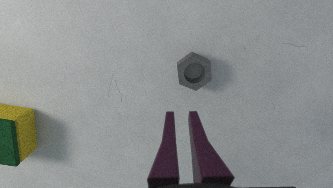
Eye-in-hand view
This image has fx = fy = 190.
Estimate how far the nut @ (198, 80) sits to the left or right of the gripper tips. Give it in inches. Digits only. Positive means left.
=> -1.0
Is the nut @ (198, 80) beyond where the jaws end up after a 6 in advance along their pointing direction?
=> No.
